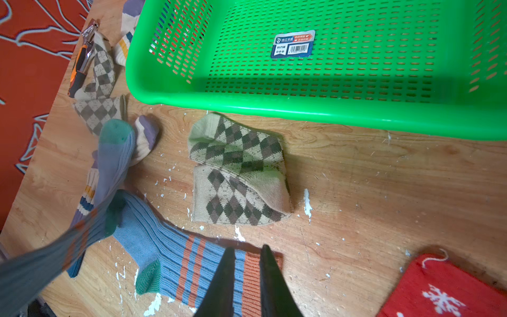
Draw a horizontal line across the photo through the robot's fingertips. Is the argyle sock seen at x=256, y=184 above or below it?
above
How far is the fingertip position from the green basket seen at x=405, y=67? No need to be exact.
0.24m
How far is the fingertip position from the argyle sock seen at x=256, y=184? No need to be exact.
0.08m
